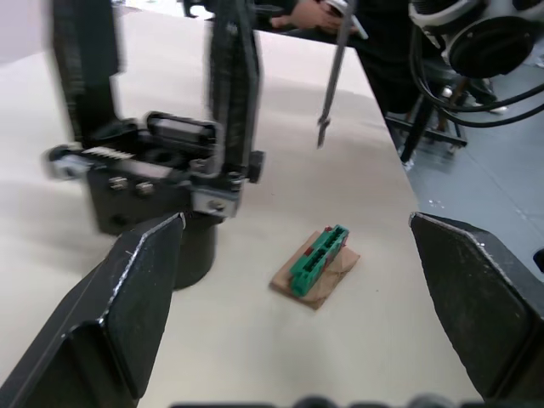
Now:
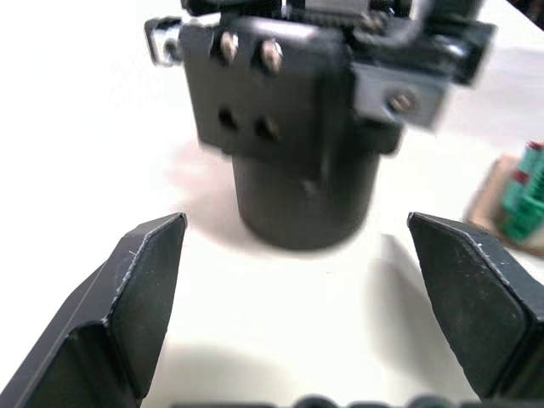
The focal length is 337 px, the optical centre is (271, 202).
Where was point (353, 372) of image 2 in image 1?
[165, 378]
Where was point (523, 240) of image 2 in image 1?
[301, 296]
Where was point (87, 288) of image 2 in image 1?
on the gripper
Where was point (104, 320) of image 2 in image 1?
on the gripper
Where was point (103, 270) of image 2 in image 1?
on the gripper
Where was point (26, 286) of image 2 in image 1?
out of view
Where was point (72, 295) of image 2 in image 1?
on the gripper
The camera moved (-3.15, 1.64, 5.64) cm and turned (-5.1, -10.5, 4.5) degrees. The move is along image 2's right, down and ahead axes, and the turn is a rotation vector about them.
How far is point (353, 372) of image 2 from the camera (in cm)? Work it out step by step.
Match in image 1: (165, 378)
Lens distortion: small
Without the rotation = (165, 378) rotated by (5.1, 10.5, -4.5) degrees = (244, 341)
Disparity in x = 244 − 353 = -109 px
Pixels from centre = 244 − 271 = -27 px
Depth = (focal length × move right − pixels from centre × move ahead) ÷ disparity = (337 × (-3.15) − (-27) × 5.64) ÷ (-109) = (-1061.55 − (-152.28)) ÷ (-109) = -909.27 ÷ (-109) = 8.3 cm
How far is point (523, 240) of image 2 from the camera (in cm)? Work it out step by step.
Match in image 1: (301, 296)
Lens distortion: small
Without the rotation = (301, 296) rotated by (5.1, 10.5, -4.5) degrees = (370, 262)
Disparity in x = 370 − 523 = -153 px
Pixels from centre = 370 − 271 = 99 px
Depth = (focal length × move right − pixels from centre × move ahead) ÷ disparity = (337 × (-3.15) − 99 × 5.64) ÷ (-153) = (-1061.55 − 558.36) ÷ (-153) = -1619.91 ÷ (-153) = 10.6 cm
